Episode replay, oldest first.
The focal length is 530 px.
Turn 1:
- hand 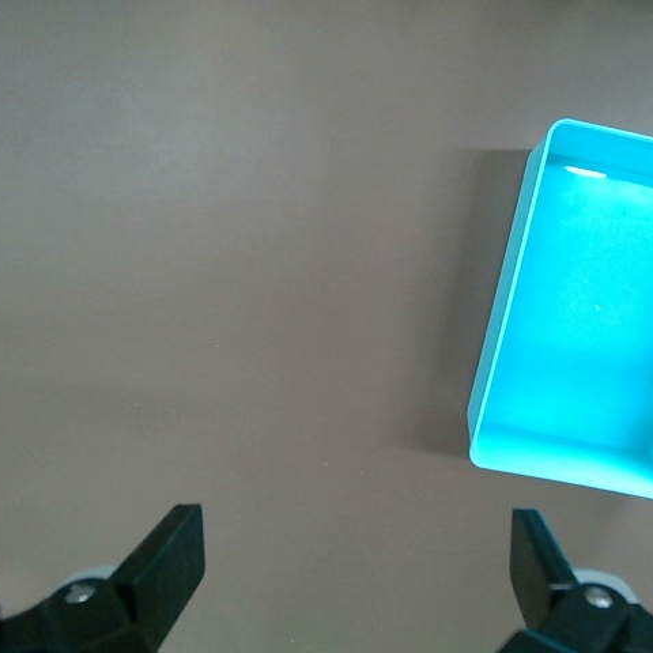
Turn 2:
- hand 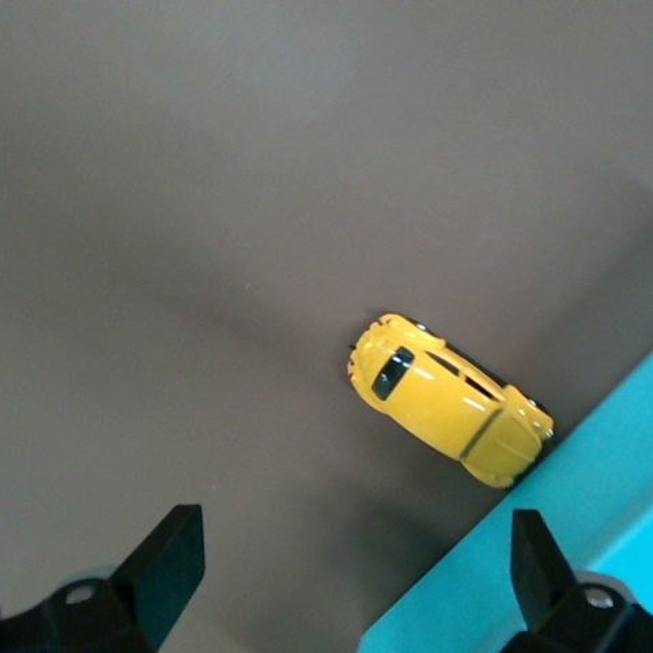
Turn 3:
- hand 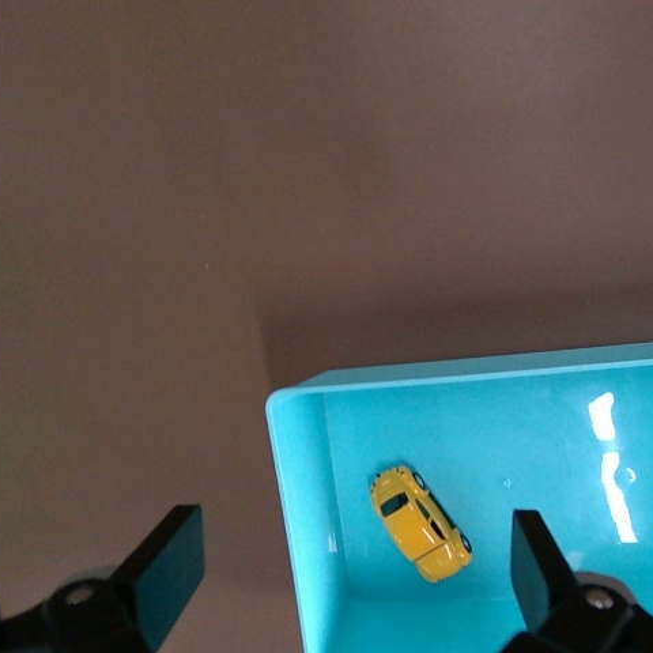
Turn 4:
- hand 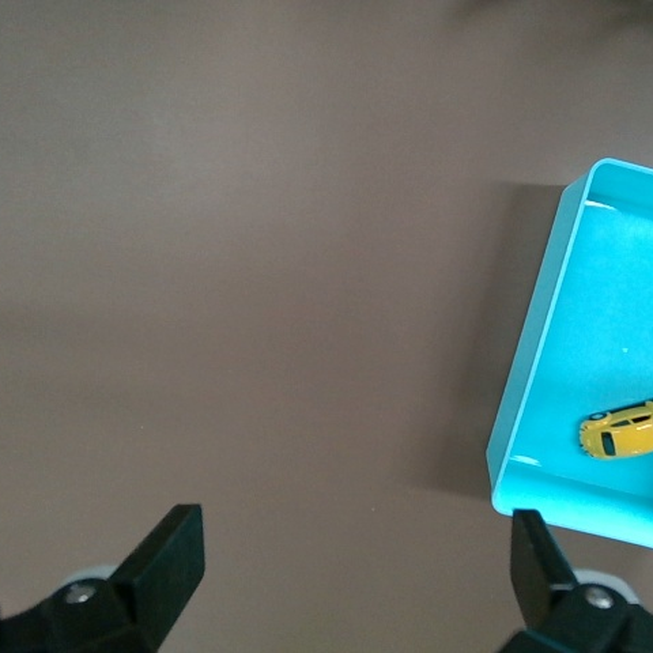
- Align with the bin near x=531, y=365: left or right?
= right
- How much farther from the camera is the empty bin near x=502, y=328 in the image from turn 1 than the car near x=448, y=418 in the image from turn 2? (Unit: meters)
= 0.238
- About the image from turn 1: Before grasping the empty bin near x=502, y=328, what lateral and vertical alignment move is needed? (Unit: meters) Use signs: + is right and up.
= 0.111, 0.023
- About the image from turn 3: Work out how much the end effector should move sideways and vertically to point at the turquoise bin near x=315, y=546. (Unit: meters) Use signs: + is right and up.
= -0.052, -0.142
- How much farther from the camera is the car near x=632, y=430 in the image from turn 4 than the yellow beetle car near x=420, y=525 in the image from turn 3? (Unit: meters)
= 0.099
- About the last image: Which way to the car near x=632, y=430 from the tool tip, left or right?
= right
